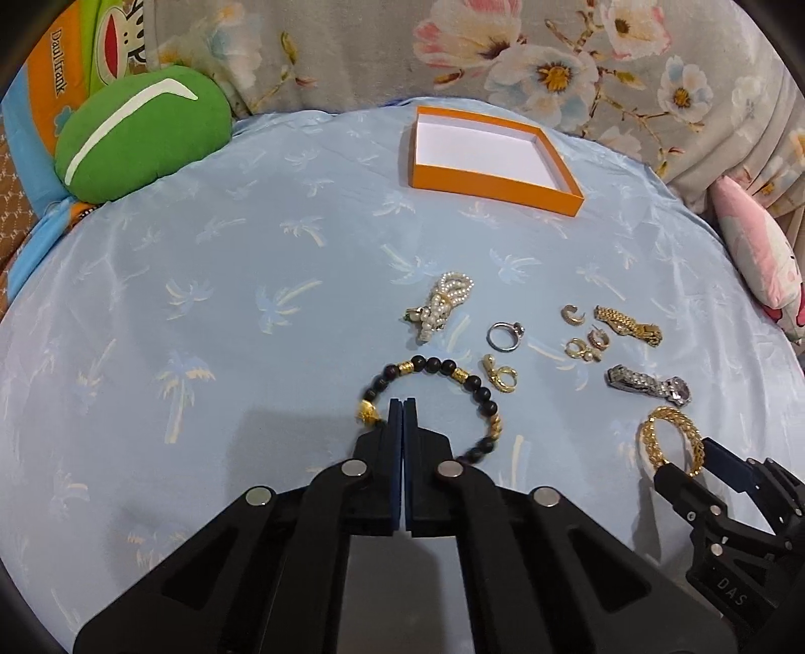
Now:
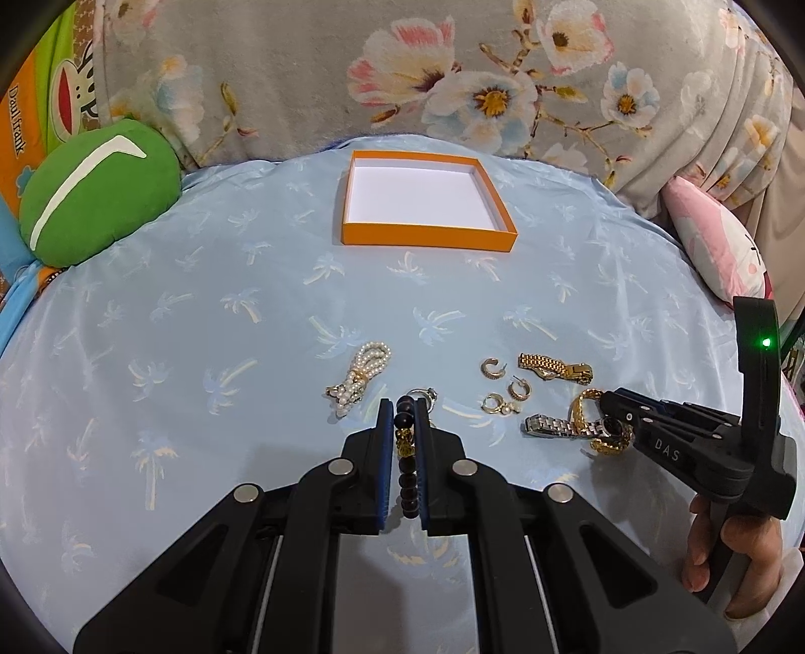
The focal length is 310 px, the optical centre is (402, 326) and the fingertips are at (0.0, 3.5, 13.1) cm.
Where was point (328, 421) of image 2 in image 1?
[406, 346]
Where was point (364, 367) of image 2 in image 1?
[447, 294]
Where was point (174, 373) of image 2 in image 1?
[220, 291]
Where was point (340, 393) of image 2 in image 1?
[425, 315]
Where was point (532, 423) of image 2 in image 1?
[614, 374]
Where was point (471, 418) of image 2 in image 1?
[556, 360]
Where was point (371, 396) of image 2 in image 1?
[453, 326]
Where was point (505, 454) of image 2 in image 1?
[591, 401]
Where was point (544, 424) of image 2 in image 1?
[626, 376]
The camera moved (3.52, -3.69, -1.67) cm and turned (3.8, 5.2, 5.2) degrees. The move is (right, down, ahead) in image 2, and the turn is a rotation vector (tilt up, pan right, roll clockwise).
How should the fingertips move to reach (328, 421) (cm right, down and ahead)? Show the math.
Same point in image 1: (406, 346)
Lens distortion: too large to triangulate
Depth by eye ≈ 18.7 cm
Right of the camera ≈ -4.7 cm
Down from the camera ≈ 6.0 cm
From the fingertips = (right, down, depth) - fingertips = (-4.7, 6.0, 18.7) - (0.0, 3.5, 13.1) = (-4.7, 2.5, 5.6) cm
Is that point where the fingertips would close? no
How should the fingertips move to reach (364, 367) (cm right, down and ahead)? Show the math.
Same point in image 1: (447, 294)
Lens distortion: small
Without the rotation = (447, 294) rotated by (-3.8, -5.2, -5.2) degrees = (416, 312)
Parallax in y = 312 - 367 = -55 px
Pixels from centre = 312 - 326 = -14 px
Depth = (focal length * move down - pixels from centre * move ahead) / parallax = (310 * (-3.69) - (-14) * (-1.67)) / (-55) = (-1143.9 - 23.38) / (-55) = -1167.28 / (-55) = 21.2 cm
Right of the camera = (x - centre x) * depth / focal length = (364 - 402) * 21.2 / 310 = -2.6 cm
Down from the camera = (y - centre y) * depth / focal length = (367 - 326) * 21.2 / 310 = 2.8 cm
From the fingertips = (right, down, depth) - fingertips = (-2.6, 2.8, 21.2) - (0.0, 3.5, 13.1) = (-2.6, -0.7, 8.1) cm
Is that point where the fingertips would close? no
